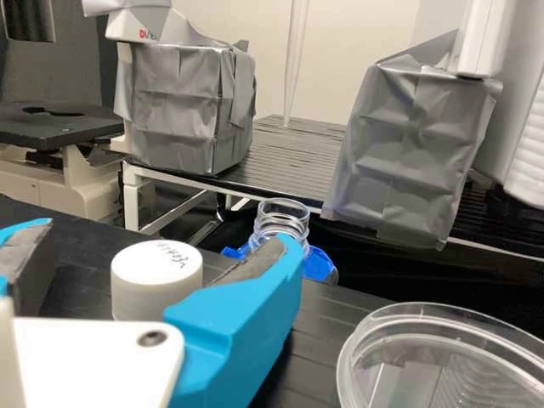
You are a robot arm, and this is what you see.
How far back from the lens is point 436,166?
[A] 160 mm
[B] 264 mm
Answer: B
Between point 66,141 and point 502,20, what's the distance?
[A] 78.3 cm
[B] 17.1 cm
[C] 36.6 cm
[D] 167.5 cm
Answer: C
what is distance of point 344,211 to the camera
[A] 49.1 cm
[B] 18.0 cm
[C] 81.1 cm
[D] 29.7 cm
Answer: D
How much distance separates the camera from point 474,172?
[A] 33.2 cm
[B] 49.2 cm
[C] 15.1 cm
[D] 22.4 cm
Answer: A
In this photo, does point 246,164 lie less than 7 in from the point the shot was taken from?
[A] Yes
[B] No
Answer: B
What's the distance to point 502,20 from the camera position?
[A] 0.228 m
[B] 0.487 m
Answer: A
